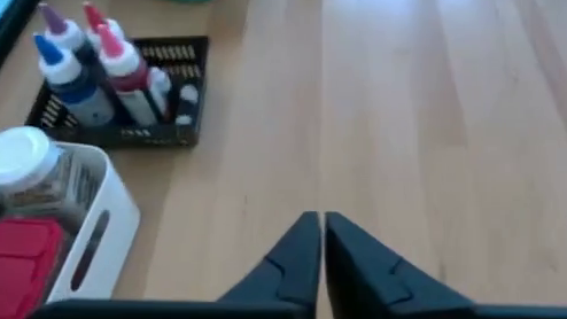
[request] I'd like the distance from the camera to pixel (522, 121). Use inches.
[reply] about 14.4 inches
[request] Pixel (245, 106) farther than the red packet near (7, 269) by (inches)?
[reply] about 6.3 inches
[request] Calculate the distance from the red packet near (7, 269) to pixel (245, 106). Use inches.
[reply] about 9.6 inches
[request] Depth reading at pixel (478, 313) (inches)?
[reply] about 1.4 inches
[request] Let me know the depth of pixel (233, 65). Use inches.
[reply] about 16.7 inches
